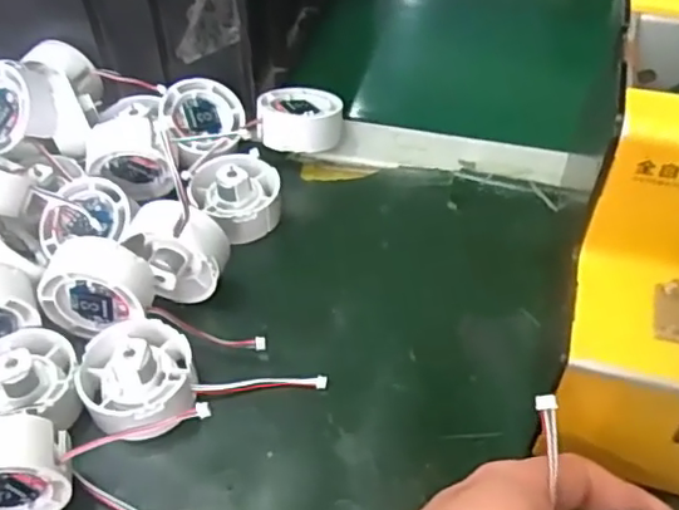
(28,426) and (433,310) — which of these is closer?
(28,426)

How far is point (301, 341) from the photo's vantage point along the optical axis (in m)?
0.37

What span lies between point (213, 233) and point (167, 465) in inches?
4.62

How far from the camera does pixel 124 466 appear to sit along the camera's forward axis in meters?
0.32

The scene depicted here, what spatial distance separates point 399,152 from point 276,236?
0.342 ft

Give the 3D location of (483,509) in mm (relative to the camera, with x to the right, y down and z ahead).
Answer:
(45, 80, 233)

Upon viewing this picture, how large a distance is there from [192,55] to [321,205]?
0.13 metres

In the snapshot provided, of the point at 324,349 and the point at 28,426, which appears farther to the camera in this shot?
the point at 324,349

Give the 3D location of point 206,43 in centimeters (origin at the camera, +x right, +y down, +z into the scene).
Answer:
(-8.5, -13.6, 45.9)

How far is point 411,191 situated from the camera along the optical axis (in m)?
0.45

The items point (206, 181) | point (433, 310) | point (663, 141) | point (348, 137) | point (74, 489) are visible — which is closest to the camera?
point (663, 141)

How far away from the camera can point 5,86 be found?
41.8cm

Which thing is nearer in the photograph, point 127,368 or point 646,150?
point 646,150

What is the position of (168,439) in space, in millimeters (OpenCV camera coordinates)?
(-80, 86, 335)

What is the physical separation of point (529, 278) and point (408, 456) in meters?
0.12

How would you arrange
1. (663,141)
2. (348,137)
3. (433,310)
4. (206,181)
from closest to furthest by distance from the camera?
(663,141), (433,310), (206,181), (348,137)

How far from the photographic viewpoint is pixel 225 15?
0.44 metres

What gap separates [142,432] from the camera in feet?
1.07

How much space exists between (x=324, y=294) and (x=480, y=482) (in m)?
0.17

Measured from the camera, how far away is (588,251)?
300 mm

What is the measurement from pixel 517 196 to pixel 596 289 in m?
0.15

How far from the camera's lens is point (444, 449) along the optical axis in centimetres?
33.3

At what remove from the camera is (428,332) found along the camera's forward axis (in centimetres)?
37.5
